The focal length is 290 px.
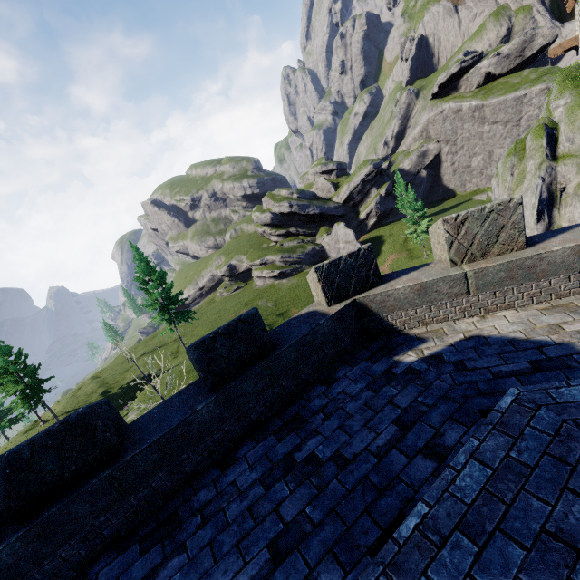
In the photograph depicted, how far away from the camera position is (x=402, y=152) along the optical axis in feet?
212

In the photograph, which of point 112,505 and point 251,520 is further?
point 112,505

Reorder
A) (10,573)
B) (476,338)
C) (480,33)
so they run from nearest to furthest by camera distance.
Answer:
(10,573), (476,338), (480,33)

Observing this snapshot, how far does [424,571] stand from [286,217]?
5929 cm

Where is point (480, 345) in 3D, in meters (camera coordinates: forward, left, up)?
(5.12, -3.37, -0.98)

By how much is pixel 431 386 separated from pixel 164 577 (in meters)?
4.46

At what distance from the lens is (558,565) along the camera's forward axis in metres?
1.81

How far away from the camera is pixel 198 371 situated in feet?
16.7

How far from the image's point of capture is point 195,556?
364cm

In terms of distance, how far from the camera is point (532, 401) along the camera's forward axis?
2.80 metres

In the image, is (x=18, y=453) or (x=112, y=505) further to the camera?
(x=112, y=505)

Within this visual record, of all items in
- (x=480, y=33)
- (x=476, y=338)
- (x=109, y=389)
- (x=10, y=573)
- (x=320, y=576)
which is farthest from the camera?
(x=480, y=33)

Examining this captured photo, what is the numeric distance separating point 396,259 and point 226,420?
49138 mm

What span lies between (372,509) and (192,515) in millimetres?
2583

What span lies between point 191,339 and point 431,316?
4377cm

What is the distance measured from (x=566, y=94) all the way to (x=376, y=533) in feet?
164

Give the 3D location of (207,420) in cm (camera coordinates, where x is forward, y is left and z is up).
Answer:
(472, 135, -212)

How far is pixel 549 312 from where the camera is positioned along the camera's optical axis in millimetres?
5289

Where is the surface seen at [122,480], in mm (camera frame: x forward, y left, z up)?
(4145, 2390, -2726)

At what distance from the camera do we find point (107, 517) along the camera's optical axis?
4.09m

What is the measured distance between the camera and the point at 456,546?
205 centimetres

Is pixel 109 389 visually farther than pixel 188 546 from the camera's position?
Yes

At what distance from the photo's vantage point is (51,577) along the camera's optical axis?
3812 mm
